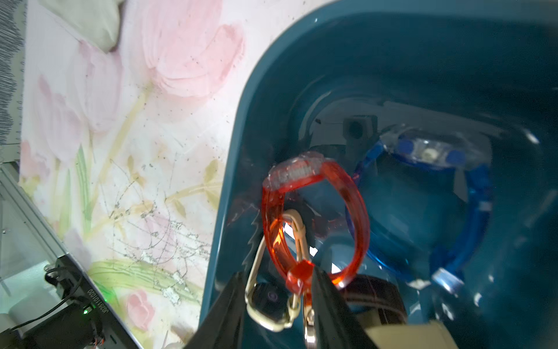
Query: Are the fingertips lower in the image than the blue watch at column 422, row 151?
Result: Yes.
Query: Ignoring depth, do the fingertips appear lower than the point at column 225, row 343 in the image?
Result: No.
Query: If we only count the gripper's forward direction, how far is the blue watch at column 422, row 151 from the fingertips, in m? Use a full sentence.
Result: The blue watch at column 422, row 151 lies ahead of the gripper tips, along the gripper axis, by 0.020 metres.
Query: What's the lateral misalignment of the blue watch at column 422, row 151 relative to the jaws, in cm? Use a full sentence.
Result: Seen from the wrist camera, the blue watch at column 422, row 151 is offset from the fingertips by 6.5 centimetres to the right.
